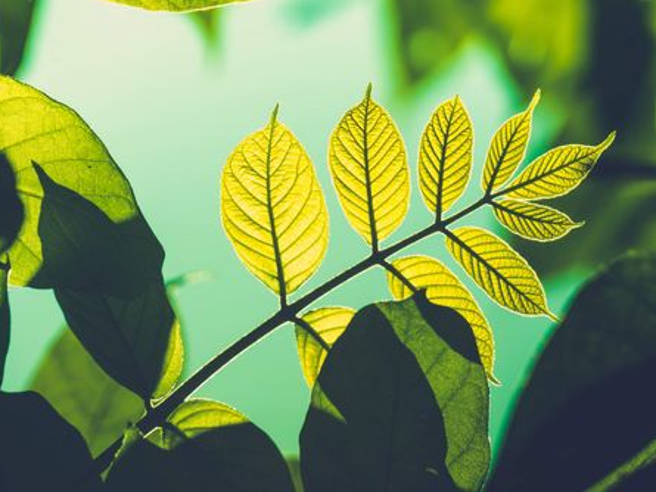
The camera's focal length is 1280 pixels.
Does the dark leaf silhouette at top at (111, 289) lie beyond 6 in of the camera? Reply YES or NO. YES
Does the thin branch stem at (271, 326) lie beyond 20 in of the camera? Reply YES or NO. NO
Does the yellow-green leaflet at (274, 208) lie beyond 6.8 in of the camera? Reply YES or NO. YES
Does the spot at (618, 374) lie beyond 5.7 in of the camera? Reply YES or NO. YES
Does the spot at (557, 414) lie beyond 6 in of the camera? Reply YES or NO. YES
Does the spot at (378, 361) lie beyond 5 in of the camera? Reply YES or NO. YES
